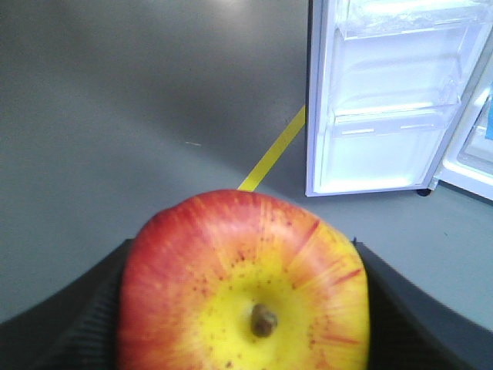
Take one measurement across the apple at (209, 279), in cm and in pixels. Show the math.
Actual size ≈ 6.0 cm
Endpoints: (122, 279), (365, 279)
Apparent size = 365 - 122 = 243 px
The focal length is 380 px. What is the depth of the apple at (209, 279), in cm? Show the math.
Depth = focal length × actual size / apparent size = 380 × 6.0 / 243 = 9.4 cm
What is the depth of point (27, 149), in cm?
160.1
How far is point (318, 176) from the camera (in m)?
1.127
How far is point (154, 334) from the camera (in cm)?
8.7
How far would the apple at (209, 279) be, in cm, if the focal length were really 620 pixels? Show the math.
Depth = focal length × actual size / apparent size = 620 × 6.0 / 243 = 15.3 cm
